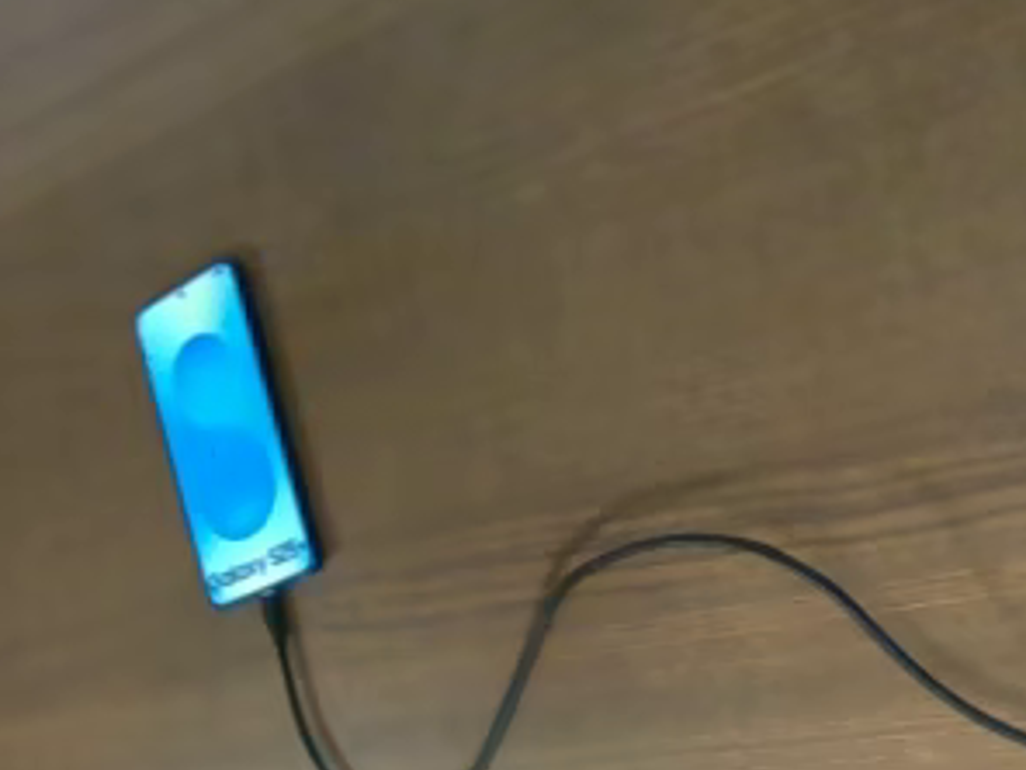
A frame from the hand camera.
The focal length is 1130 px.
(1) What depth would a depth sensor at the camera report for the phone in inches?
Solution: 21.3 inches.
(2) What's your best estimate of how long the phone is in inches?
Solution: 6.2 inches.
